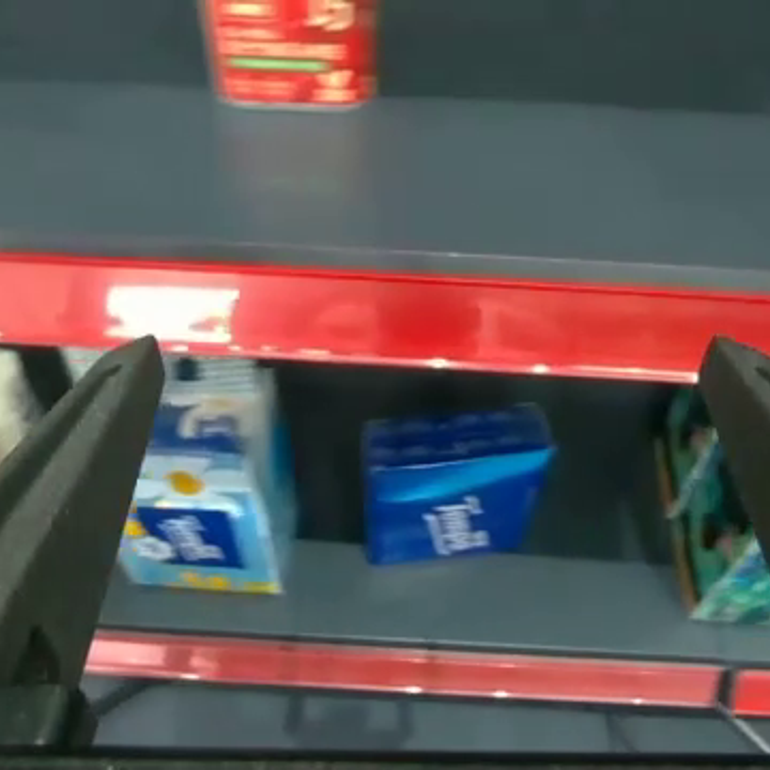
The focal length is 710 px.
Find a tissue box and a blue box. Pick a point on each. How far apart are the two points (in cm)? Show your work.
Tissue box: at (212, 512), depth: about 53.1 cm
Blue box: at (454, 467), depth: about 55.1 cm
Offset in the image plane: about 18.6 cm
Depth offset = 55.1 - 53.1 = 2.0 cm
Straight-line distance = sqrt(offset in the image plane^2 + depth offset^2) = sqrt(18.6^2 + 2.0^2) = 18.7 cm
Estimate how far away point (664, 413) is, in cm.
71.4
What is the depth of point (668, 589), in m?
0.636
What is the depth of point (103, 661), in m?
0.629
